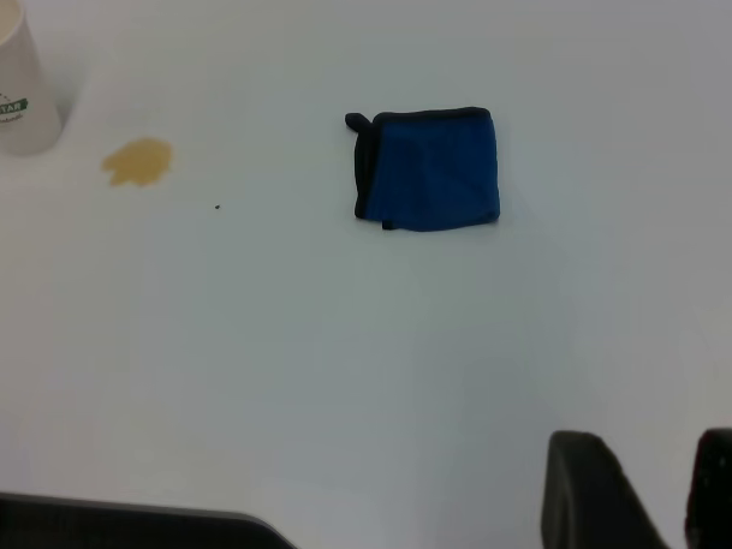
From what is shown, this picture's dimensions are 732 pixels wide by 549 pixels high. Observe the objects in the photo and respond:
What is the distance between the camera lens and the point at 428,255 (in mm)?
563

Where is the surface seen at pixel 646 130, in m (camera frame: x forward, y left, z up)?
(0.619, -0.233, 0.120)

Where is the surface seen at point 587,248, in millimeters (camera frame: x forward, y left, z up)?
(562, -168, 20)

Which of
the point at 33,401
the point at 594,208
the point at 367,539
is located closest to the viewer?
the point at 367,539

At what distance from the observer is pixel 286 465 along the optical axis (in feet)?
1.589

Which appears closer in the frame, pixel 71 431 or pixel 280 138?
pixel 71 431

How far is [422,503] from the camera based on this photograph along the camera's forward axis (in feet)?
1.541

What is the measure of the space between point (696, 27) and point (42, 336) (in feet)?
2.030

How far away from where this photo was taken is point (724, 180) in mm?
591

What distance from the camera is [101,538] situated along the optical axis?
0.469 meters

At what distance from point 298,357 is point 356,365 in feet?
0.138

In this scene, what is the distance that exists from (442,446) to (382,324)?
0.099 metres

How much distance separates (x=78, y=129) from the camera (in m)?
0.633

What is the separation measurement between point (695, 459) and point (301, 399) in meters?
0.261

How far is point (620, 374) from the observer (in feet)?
1.677

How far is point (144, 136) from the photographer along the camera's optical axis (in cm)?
62.7

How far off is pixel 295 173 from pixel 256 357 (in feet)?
0.544

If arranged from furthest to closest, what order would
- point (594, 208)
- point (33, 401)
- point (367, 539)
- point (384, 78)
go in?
1. point (384, 78)
2. point (594, 208)
3. point (33, 401)
4. point (367, 539)

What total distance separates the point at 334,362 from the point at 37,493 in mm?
213

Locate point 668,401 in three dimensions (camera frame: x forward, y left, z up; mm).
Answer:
(500, -204, -86)

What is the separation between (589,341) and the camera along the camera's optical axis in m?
0.524

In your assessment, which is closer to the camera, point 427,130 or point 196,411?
point 196,411

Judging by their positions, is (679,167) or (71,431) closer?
(71,431)
